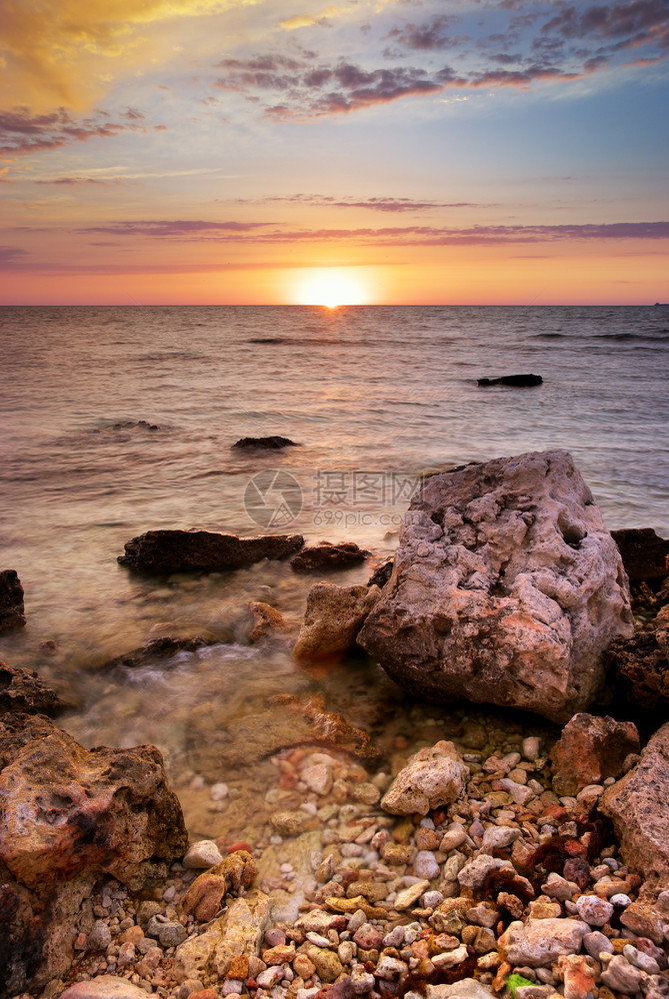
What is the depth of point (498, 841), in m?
3.191
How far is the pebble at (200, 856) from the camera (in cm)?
322.7
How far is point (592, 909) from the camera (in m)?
2.553
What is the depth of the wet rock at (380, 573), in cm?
627.0
